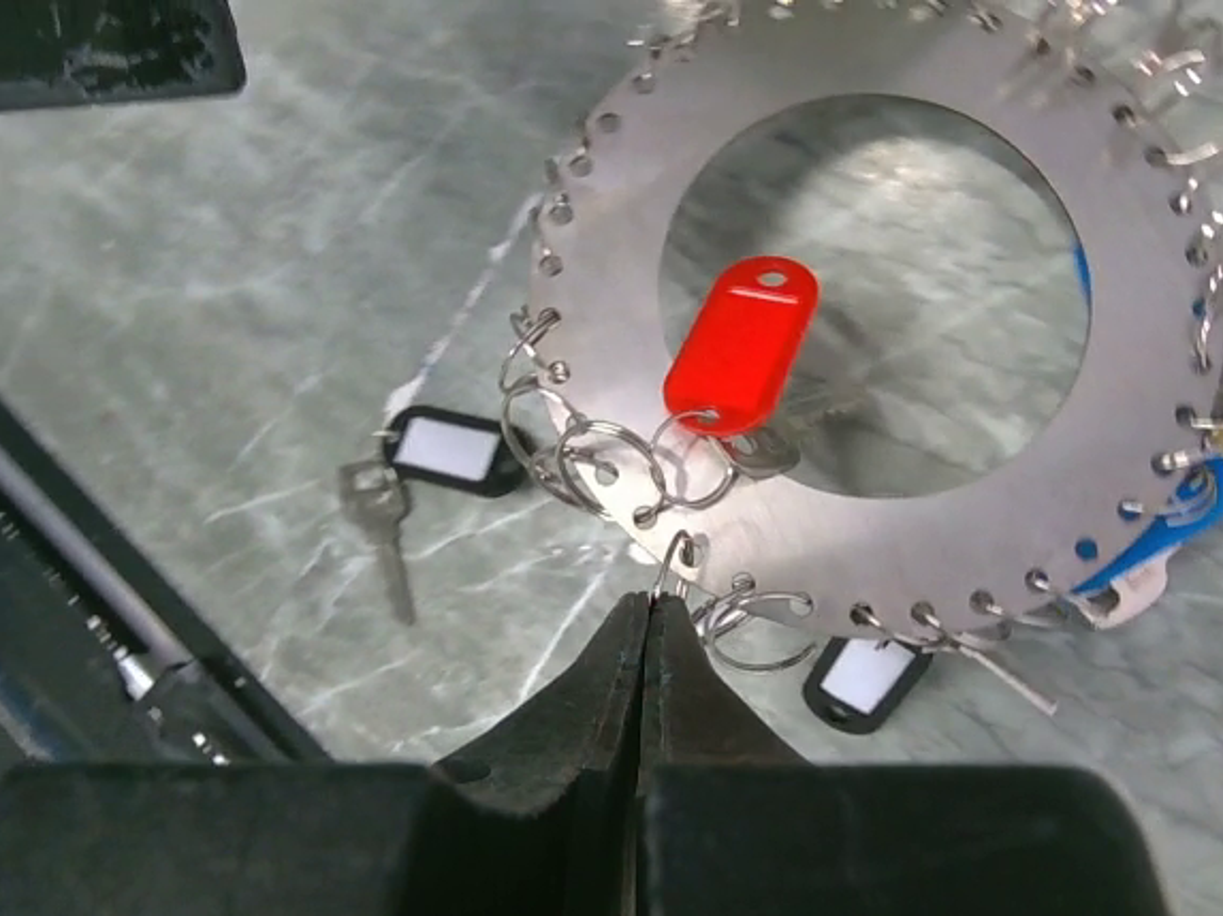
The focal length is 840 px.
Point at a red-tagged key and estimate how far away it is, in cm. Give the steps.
Location: (737, 357)
Edges: (695, 324), (790, 367)
Span in pixels = sqrt((790 - 695)^2 + (367 - 324)^2) = 104 px
Actual span ≈ 2.1 cm
Depth = focal length * actual span / span in pixels = 840 * 2.1 / 104 = 17.0 cm
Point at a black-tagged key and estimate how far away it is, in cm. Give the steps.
Location: (861, 682)
Edges: (823, 651), (899, 702)
Span in pixels = sqrt((899 - 823)^2 + (702 - 651)^2) = 92 px
Actual span ≈ 2.1 cm
Depth = focal length * actual span / span in pixels = 840 * 2.1 / 92 = 19.2 cm
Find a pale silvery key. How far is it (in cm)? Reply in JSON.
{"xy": [376, 507], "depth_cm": 26.0}
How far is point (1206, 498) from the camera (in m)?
0.167
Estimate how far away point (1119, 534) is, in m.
0.161
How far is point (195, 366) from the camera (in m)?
0.276
